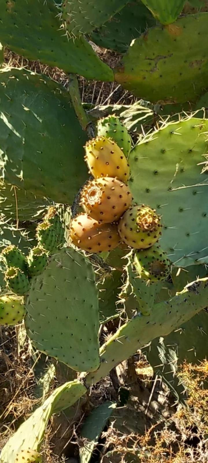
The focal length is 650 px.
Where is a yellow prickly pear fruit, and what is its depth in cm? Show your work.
Pixel: (106, 199)
Edges: (81, 200), (131, 198)
Size in the image = sqrt((131 - 81)^2 + (200 - 198)^2) = 50 px
Real size ≈ 6.0 cm
Distance from the camera = focal length * real size / size in the image = 650 * 6.0 / 50 = 78.0 cm
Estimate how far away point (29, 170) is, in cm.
110.1
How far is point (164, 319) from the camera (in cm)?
98.2
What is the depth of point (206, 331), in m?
1.080
